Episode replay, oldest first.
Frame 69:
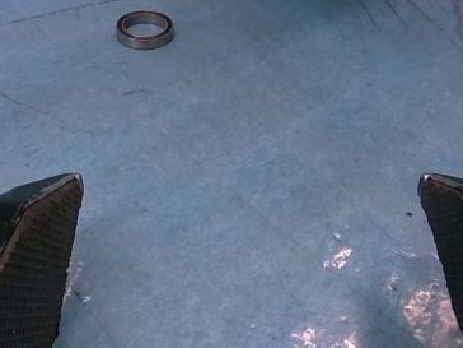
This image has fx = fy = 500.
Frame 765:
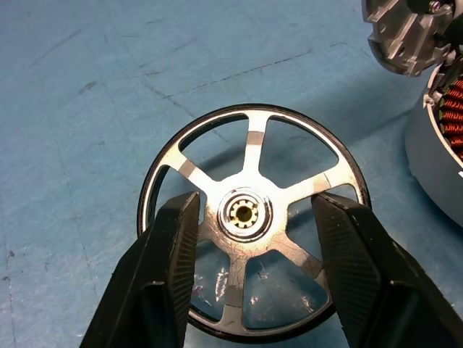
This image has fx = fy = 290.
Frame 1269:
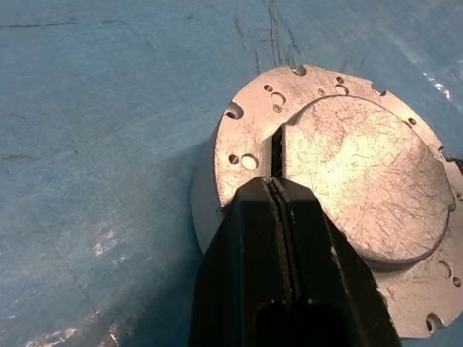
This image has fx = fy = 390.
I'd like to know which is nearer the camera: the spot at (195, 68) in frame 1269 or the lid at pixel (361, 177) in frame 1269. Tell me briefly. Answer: Should be the lid at pixel (361, 177) in frame 1269.
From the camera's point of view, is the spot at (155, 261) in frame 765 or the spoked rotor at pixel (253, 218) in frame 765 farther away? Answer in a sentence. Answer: The spoked rotor at pixel (253, 218) in frame 765 is the more distant one.
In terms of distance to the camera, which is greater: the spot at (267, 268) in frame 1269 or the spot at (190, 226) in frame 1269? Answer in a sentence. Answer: The spot at (190, 226) in frame 1269 is the more distant one.
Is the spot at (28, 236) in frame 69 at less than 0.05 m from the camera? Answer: nope
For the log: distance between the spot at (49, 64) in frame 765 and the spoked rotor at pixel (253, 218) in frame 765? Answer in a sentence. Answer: They're about 0.192 m apart.
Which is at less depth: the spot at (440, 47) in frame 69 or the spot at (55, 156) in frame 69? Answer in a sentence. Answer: That would be the spot at (55, 156) in frame 69.
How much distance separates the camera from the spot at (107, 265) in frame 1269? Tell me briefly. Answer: Around 0.123 m.
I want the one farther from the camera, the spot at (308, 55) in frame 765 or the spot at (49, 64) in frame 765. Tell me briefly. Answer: Probably the spot at (49, 64) in frame 765.
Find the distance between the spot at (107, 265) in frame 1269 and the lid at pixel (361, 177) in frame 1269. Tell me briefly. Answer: approx 0.083 m
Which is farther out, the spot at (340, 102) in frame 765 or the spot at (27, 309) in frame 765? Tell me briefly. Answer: the spot at (340, 102) in frame 765
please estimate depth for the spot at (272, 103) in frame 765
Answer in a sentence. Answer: It's 0.157 m away.
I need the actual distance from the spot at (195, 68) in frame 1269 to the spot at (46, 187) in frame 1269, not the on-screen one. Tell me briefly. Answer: roughly 0.088 m
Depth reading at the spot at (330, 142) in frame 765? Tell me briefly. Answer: About 0.112 m from the camera.
